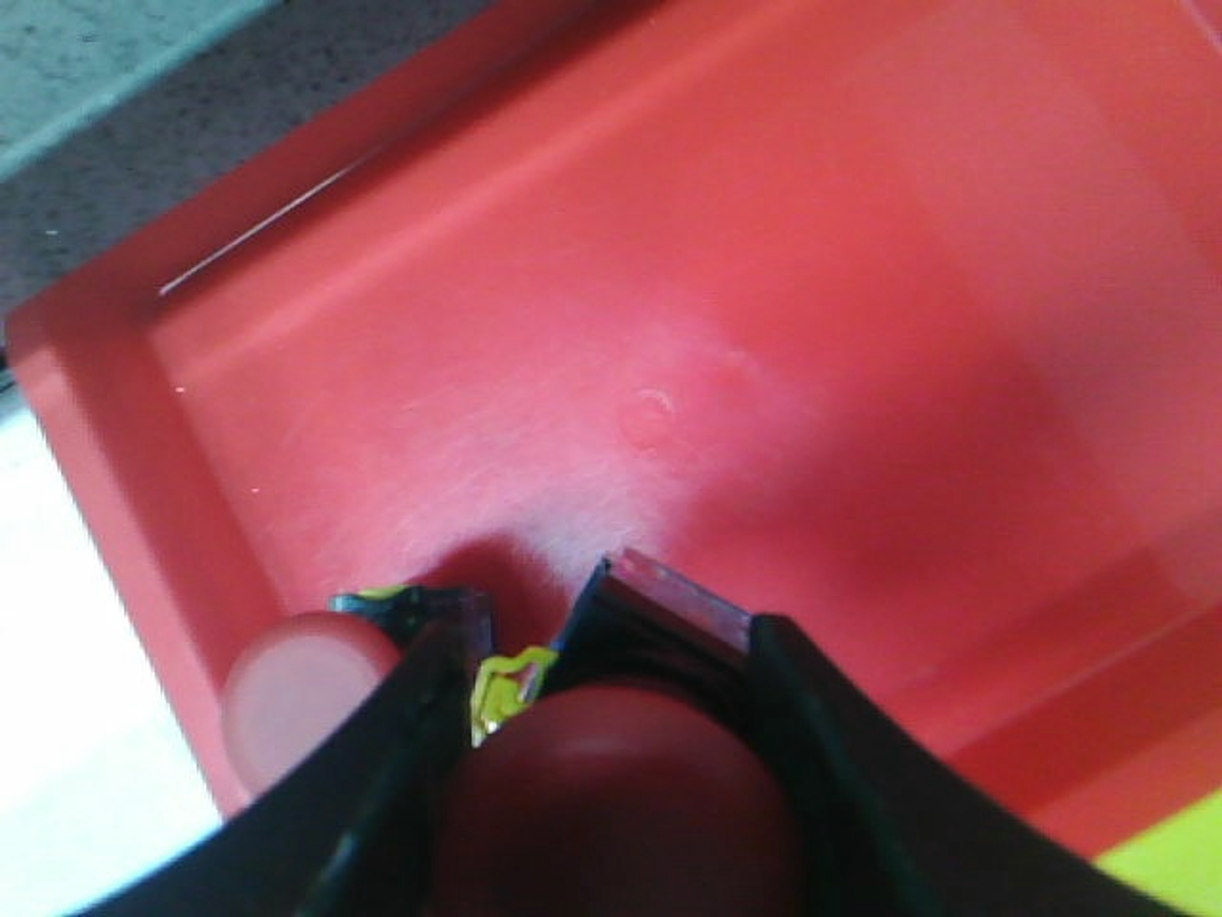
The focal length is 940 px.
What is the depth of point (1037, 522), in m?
0.230
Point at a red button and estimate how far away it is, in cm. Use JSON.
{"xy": [611, 795], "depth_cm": 9.0}
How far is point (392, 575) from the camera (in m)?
0.255
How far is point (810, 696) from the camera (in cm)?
9.3
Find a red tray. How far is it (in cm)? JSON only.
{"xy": [802, 289], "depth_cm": 24.4}
